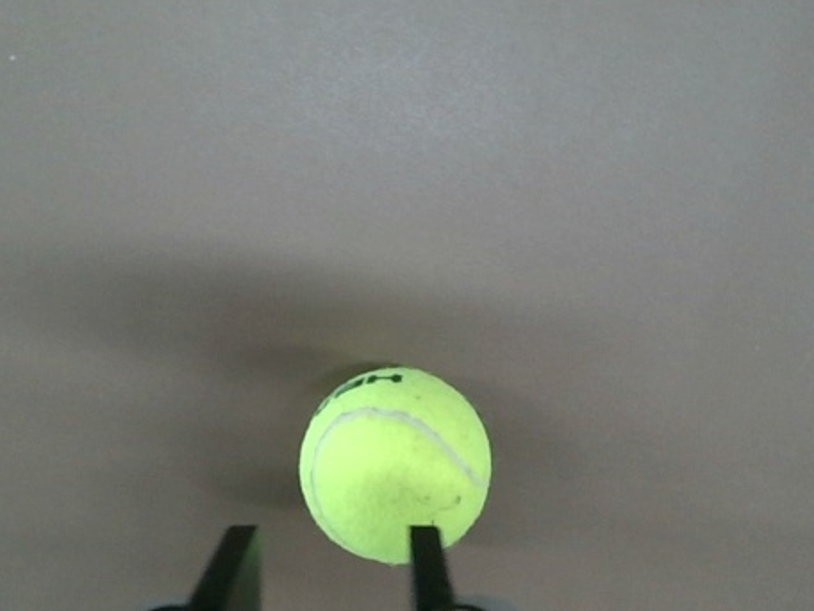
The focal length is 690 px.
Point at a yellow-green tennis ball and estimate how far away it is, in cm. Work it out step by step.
Position in the image: (395, 460)
Edge pixels: (306, 498), (484, 429)
Size in pixels = sqrt((484 - 306)^2 + (498 - 429)^2) = 191 px
Actual size: about 6.4 cm
Depth = focal length * actual size / size in pixels = 690 * 6.4 / 191 = 23.1 cm
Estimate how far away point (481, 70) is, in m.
0.25
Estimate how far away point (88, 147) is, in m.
0.24
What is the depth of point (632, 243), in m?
0.26
